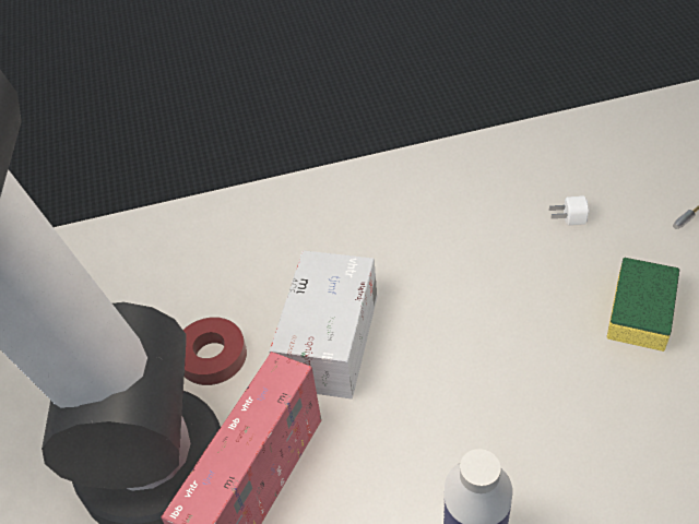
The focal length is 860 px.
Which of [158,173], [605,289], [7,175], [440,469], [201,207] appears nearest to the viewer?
[7,175]

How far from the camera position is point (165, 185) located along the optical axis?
2.030 meters

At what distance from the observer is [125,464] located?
673mm

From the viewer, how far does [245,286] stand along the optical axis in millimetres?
929

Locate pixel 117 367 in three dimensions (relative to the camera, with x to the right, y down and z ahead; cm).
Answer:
(-17.0, 7.7, 63.4)

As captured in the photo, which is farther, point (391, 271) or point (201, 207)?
point (201, 207)

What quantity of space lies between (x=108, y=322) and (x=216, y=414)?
9.10 inches

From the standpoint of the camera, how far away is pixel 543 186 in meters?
0.997

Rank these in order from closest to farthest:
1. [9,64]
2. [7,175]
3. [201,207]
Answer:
[7,175] → [201,207] → [9,64]

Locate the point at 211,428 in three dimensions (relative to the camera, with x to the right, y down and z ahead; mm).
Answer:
(-124, 149, 774)

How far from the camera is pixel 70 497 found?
2.552 feet

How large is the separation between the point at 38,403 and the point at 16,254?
0.358 metres

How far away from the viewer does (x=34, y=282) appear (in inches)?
21.72

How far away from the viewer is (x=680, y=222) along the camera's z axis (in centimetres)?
93.2

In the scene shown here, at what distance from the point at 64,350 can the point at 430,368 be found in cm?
37.3

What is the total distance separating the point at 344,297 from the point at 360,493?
0.183 meters

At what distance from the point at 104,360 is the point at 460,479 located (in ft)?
0.912

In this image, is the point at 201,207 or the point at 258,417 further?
the point at 201,207

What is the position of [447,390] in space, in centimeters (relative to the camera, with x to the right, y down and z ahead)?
(9.3, 12.2, 82.4)

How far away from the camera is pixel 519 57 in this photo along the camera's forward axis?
2.260m

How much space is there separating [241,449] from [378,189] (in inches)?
16.29

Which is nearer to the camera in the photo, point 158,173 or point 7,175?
point 7,175

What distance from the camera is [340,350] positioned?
2.577 feet
